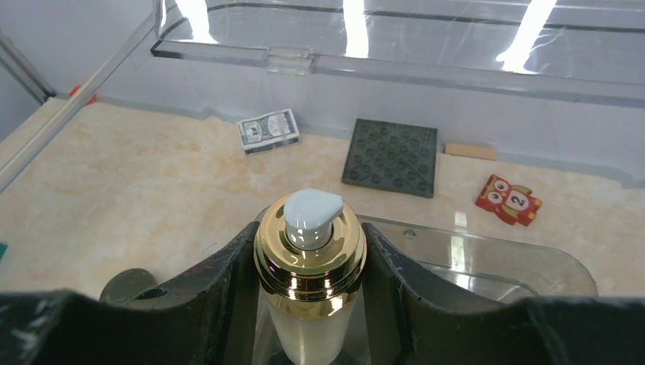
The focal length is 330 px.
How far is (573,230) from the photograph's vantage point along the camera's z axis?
1.370 ft

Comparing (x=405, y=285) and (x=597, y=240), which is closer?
(x=405, y=285)

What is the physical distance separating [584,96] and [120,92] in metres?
0.756

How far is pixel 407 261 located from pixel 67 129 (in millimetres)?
687

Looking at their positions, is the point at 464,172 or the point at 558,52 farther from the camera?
the point at 464,172

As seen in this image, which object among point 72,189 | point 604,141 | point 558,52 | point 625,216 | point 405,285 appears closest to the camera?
point 405,285

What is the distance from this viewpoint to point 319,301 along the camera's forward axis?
0.115m

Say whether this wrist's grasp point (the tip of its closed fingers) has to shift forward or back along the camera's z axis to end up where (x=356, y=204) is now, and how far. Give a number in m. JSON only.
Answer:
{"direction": "forward", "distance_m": 0.307}

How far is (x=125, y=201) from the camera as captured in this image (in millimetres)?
479

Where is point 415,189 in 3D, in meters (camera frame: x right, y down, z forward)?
(0.130, 0.007, 0.460)

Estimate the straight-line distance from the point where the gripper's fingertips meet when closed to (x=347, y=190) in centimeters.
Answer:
32.5

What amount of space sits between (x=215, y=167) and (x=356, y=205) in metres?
0.225

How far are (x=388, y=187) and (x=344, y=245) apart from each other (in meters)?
0.358

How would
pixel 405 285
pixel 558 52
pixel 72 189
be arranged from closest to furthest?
pixel 405 285, pixel 558 52, pixel 72 189

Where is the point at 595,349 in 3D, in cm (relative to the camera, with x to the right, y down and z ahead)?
(2.6, 1.5, 3.1)

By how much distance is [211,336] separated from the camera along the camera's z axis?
0.232 feet

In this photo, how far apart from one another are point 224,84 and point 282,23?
0.163 m

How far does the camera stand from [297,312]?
0.119 metres

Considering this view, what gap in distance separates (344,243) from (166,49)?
53.6 centimetres

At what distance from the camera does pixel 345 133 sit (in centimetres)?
55.2

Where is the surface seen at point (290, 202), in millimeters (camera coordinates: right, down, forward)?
(-11, 6, 106)

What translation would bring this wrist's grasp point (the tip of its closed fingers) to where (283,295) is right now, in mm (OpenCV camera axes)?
(-10, 18, -34)

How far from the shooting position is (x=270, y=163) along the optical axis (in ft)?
1.663

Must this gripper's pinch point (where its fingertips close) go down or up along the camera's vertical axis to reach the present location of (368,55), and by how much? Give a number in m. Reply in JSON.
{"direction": "up", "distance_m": 0.198}

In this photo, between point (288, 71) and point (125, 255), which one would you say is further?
point (288, 71)

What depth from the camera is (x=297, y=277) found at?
0.109 meters

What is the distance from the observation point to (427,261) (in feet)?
0.809
